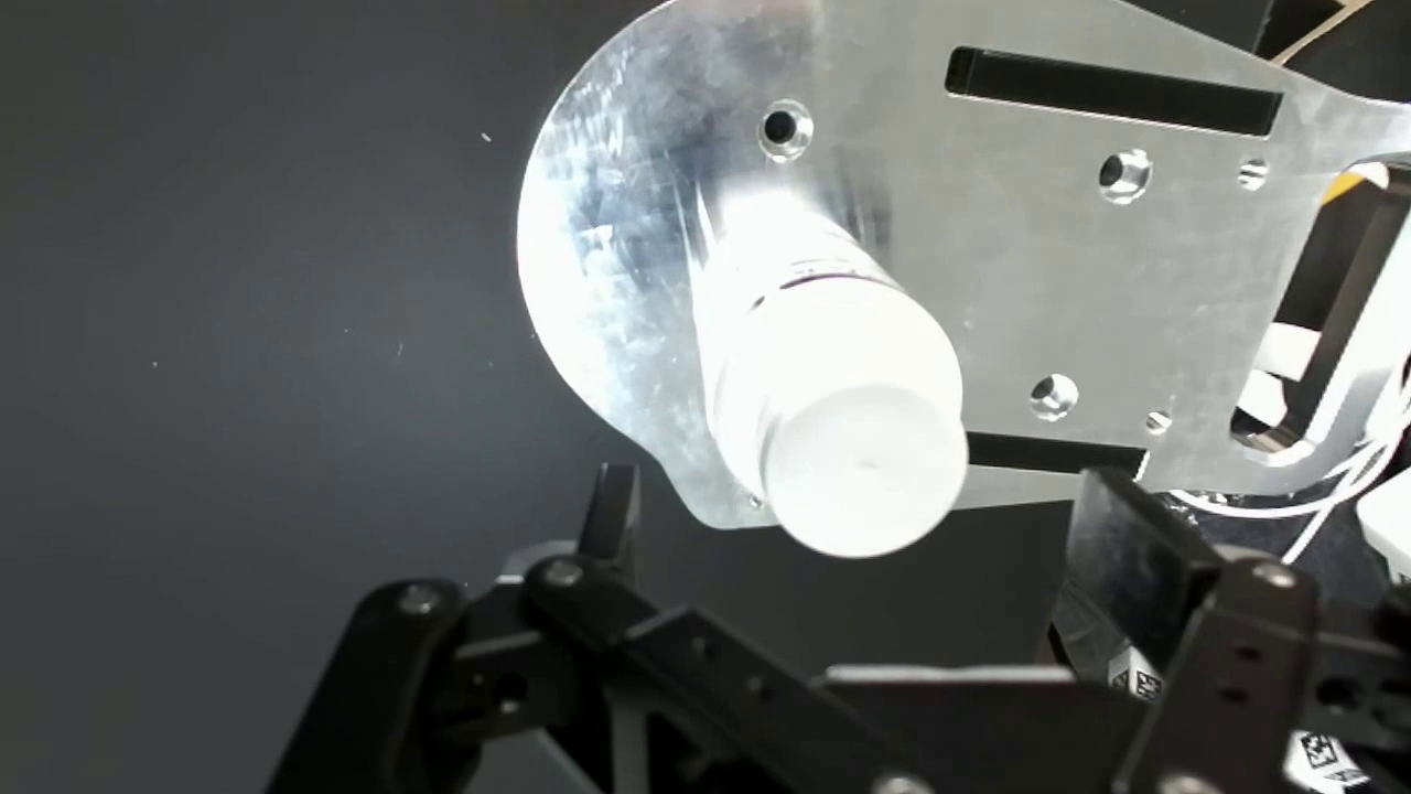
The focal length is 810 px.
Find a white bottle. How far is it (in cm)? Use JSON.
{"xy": [830, 367], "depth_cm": 15.4}
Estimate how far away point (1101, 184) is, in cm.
23.3
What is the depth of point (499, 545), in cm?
29.7
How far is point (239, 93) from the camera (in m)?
0.228
